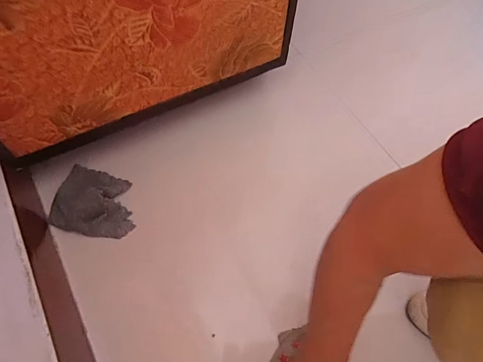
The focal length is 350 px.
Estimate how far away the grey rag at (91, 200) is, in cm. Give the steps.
Edges: (52, 201), (135, 226)
Real size: about 15.7 cm
Apparent size = sqrt((135 - 52)^2 + (226 - 201)^2) = 87 px
Depth = focal length * real size / apparent size = 350 * 15.7 / 87 = 63.2 cm
